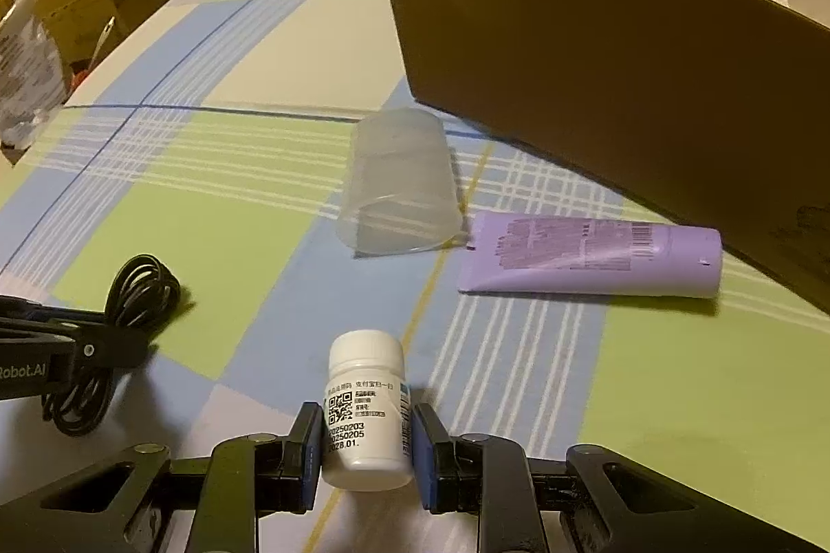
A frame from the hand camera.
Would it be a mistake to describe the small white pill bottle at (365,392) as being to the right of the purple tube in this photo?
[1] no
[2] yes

2

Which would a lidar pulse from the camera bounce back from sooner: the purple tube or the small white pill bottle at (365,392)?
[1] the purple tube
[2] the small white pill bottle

2

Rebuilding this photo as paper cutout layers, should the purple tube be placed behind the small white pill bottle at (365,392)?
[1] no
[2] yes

2

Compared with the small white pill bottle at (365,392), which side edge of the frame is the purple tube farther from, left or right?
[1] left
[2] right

1

